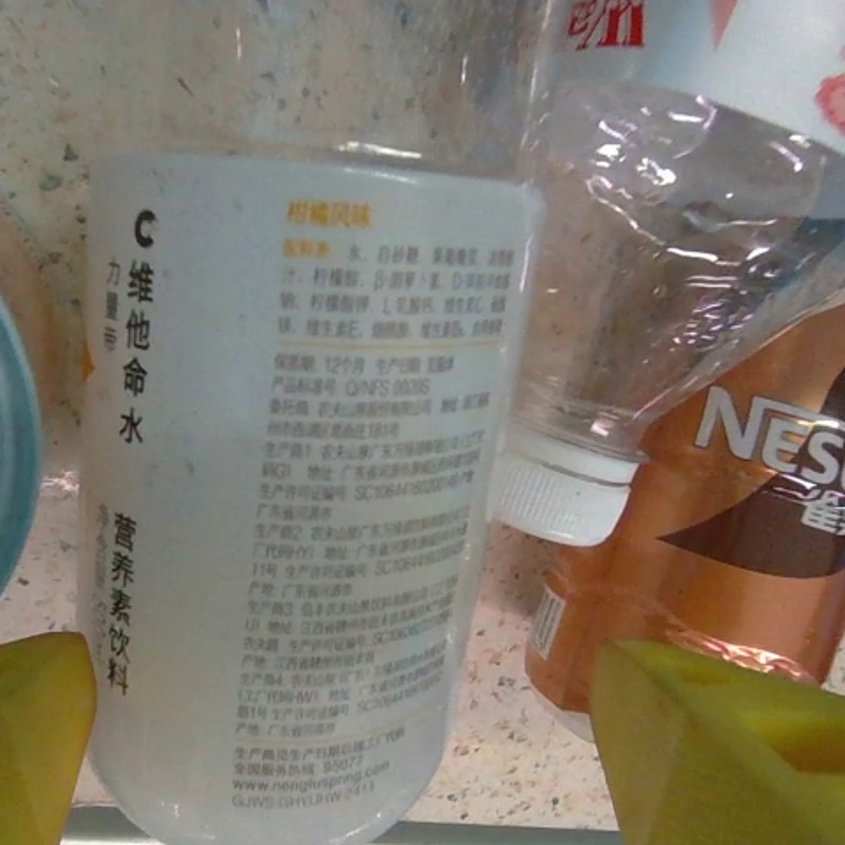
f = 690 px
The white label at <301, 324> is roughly 5.4 cm across.
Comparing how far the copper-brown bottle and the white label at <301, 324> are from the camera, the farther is the copper-brown bottle.
